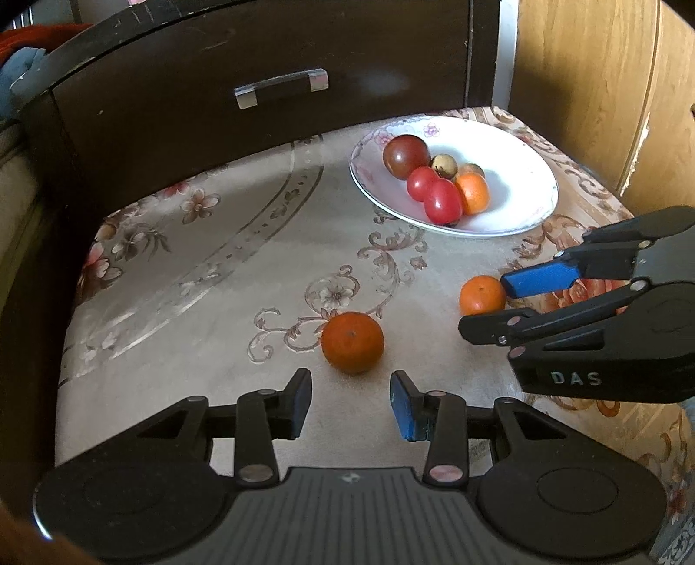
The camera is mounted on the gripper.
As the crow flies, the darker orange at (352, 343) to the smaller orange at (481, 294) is eight centimetres.
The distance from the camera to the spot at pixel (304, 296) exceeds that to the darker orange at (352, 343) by five centimetres.
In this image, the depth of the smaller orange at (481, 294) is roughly eighteen centimetres.
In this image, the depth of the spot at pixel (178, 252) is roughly twenty-six centimetres.
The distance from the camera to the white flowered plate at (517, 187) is twenty-six centimetres.
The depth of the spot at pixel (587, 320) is eleven centimetres.
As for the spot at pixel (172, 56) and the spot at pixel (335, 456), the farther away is the spot at pixel (172, 56).
